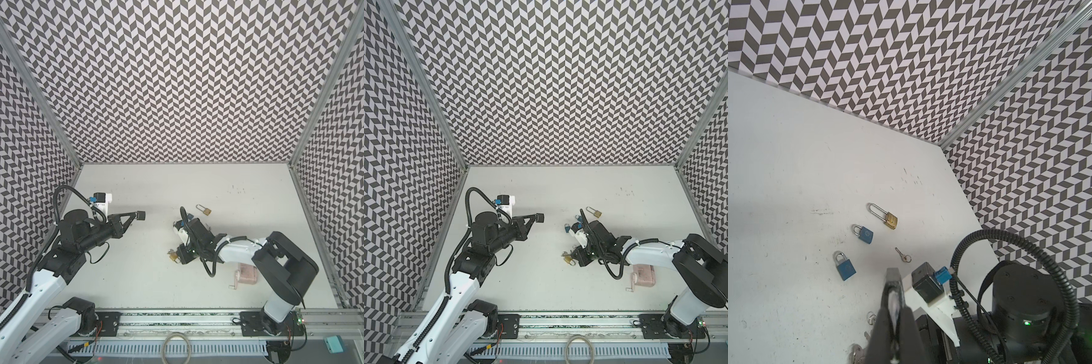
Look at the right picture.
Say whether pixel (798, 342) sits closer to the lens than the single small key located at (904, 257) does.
Yes.
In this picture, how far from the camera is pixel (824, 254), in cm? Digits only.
31.5
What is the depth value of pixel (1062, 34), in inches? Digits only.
27.8
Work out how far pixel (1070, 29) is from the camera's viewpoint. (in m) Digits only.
0.698
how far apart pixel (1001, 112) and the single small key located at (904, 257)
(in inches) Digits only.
25.2
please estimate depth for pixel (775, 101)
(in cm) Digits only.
41.7
